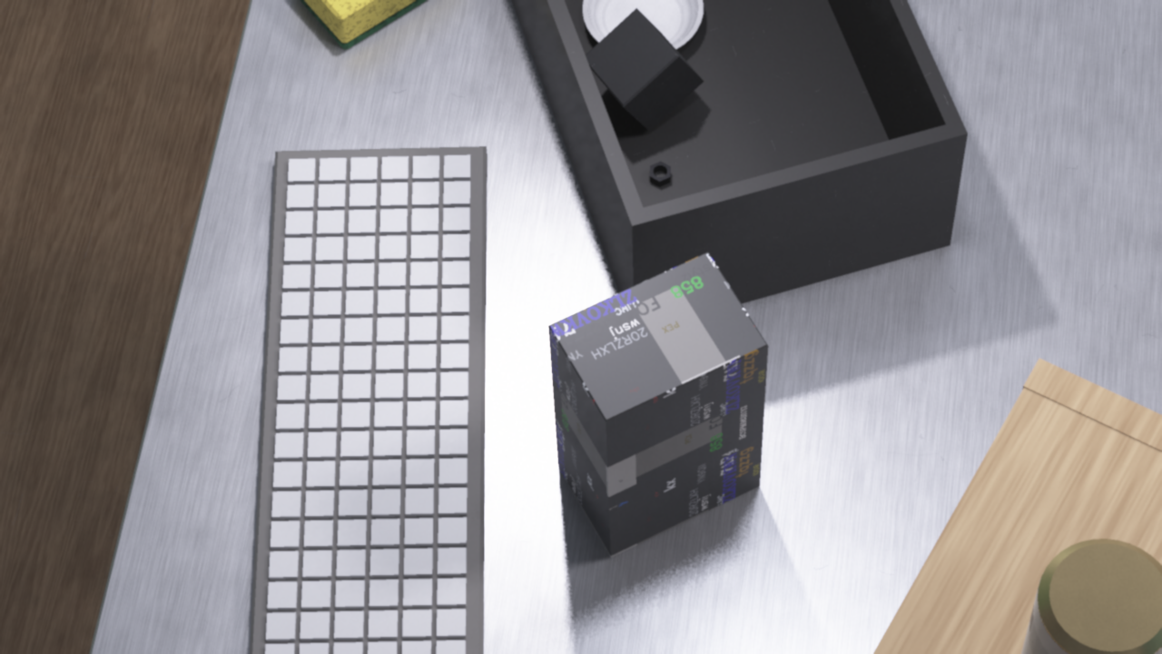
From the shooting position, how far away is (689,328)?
154.9cm

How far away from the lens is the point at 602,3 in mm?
1849

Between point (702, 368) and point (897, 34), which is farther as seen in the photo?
point (897, 34)

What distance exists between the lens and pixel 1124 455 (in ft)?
4.218

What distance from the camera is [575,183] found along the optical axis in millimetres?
1792

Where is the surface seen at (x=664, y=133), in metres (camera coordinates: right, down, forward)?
(0.052, -0.120, 1.805)

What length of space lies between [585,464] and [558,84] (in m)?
0.265

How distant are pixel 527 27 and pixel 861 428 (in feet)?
1.108

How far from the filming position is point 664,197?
178.2 centimetres

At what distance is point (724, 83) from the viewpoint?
182.3cm

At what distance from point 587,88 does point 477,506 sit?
9.76 inches

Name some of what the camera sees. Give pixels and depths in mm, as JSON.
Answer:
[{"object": "block", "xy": [643, 70], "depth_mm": 1763}, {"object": "keyboard", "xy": [374, 405], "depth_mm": 1701}]

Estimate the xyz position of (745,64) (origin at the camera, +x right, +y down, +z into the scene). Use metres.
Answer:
(0.103, -0.164, 1.830)

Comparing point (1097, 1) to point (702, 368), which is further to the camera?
point (1097, 1)

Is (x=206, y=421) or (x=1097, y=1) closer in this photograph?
(x=206, y=421)

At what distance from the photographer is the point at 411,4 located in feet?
6.093

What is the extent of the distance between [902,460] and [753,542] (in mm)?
102

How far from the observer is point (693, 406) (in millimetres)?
1558
